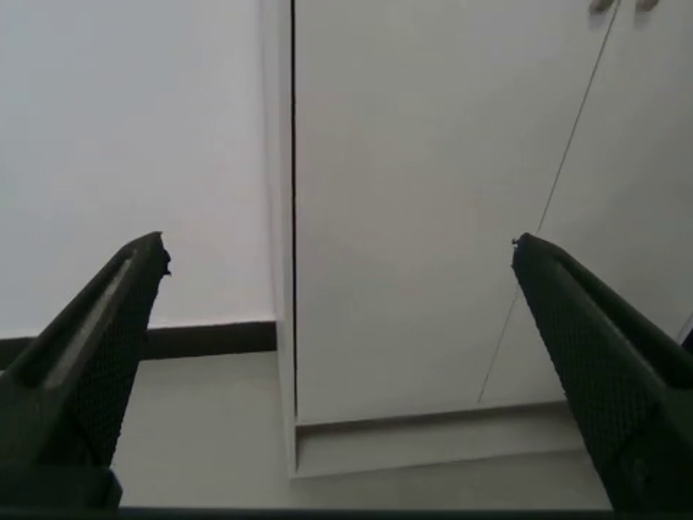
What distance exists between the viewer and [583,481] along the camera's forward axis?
2.212 ft

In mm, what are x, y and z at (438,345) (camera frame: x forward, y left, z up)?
(509, -95, -91)

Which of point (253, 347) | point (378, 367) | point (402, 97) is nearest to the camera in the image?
point (402, 97)

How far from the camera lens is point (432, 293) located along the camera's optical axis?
0.464 m

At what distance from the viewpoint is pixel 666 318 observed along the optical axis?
0.541 metres

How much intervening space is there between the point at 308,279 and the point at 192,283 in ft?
1.113

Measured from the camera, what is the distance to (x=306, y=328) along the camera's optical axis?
453mm

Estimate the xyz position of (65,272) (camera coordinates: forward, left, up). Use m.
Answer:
(0.639, 0.406, -0.017)

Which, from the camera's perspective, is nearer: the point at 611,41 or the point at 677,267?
the point at 611,41

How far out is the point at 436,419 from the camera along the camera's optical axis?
0.701 m

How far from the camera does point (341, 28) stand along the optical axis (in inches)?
12.14

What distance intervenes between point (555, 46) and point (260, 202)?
0.401 meters

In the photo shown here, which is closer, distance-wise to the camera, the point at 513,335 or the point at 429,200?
the point at 429,200

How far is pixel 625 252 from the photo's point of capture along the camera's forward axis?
1.570ft

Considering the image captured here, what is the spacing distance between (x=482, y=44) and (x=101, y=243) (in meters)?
0.540

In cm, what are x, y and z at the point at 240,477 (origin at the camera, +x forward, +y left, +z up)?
(62.0, 14.5, -29.5)

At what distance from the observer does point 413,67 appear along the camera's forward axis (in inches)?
13.21

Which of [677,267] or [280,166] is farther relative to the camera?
[677,267]

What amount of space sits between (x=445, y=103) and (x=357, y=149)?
0.073 metres

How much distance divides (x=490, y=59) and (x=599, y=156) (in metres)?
0.140

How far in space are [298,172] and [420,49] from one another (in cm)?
12.1

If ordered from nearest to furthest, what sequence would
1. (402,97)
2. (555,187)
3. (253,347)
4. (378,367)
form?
(402,97) → (555,187) → (378,367) → (253,347)

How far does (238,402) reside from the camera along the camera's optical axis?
70.3 centimetres
